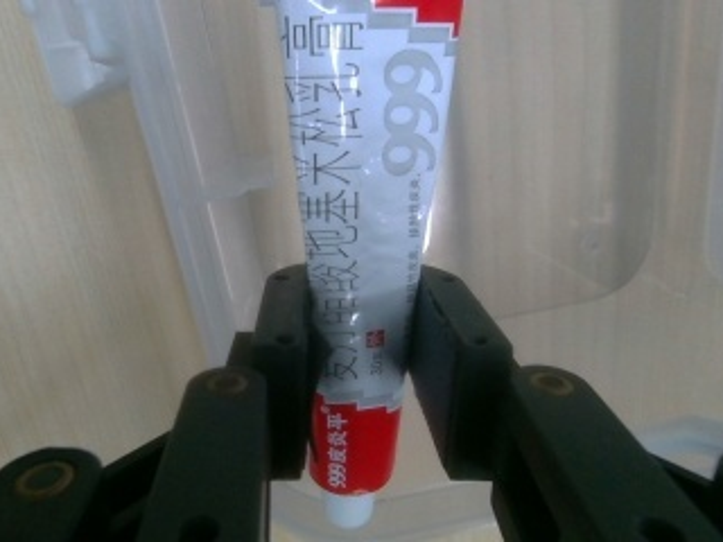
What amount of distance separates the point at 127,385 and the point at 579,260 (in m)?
0.213

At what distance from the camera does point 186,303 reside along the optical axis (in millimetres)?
208

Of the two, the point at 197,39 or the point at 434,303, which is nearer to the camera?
the point at 434,303

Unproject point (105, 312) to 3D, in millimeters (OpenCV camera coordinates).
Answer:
(-111, 18, 202)

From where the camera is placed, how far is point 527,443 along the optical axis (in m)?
0.066

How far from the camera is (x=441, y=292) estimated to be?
9.3cm

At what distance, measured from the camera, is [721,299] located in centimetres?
24.9

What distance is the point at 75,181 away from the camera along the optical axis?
0.601 ft

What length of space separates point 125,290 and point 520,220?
6.80 inches

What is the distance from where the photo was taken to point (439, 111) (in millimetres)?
78

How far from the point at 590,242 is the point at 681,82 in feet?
0.234

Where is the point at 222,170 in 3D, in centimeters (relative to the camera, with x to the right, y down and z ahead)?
(-5.6, -4.0, 19.2)

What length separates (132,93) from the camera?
0.177 meters

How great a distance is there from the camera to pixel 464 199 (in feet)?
0.694

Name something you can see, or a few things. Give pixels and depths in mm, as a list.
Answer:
- tube (367,170): 80 mm

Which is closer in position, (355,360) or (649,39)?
(355,360)

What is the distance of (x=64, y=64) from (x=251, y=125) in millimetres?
74
